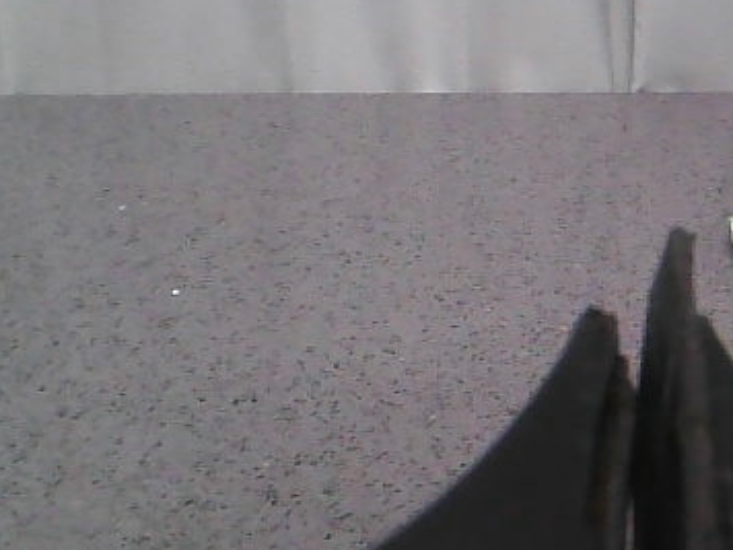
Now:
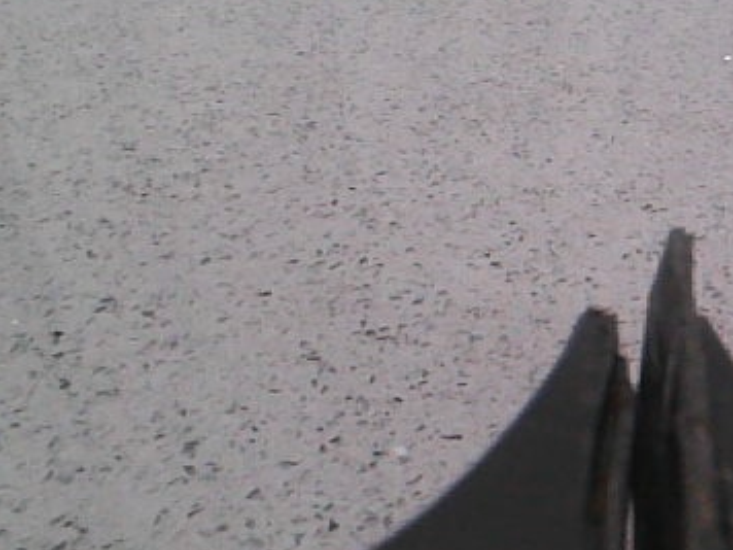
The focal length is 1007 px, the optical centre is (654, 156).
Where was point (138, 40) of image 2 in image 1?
out of view
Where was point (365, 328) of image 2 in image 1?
out of view
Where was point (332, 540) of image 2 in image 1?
out of view
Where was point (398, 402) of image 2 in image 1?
out of view
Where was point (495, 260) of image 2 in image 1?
out of view
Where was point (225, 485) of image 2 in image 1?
out of view
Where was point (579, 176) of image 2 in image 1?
out of view
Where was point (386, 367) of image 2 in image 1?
out of view
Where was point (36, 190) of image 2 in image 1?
out of view
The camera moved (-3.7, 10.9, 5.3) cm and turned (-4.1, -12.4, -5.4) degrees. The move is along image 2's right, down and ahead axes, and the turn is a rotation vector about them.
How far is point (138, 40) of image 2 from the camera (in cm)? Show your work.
Same point in image 1: out of view, so can't triangulate
Depth ≈ 35.9 cm
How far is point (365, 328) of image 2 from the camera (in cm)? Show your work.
Same point in image 1: out of view, so can't triangulate
Depth ≈ 22.9 cm
